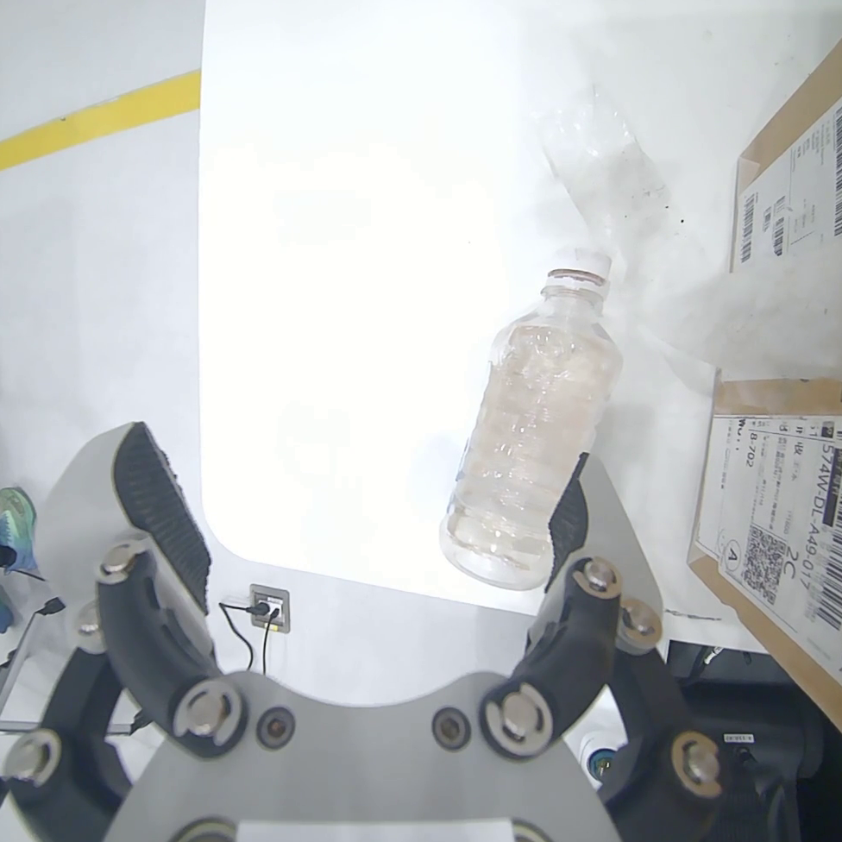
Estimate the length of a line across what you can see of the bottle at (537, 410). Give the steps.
True span ≈ 17.8 cm
Opposite edges: (480, 579), (593, 251)
Span in pixels = √((593 - 480)² + (579 - 251)²) = 347 px
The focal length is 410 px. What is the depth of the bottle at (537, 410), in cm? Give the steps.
Depth = focal length · true span / span in pixels = 410 · 17.8 / 347 = 21.0 cm
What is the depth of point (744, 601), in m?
0.176
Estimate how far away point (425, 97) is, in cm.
25.9
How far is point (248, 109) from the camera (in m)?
0.298
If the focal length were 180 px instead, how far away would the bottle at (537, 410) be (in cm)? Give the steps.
Depth = focal length · true span / span in pixels = 180 · 17.8 / 347 = 9.2 cm
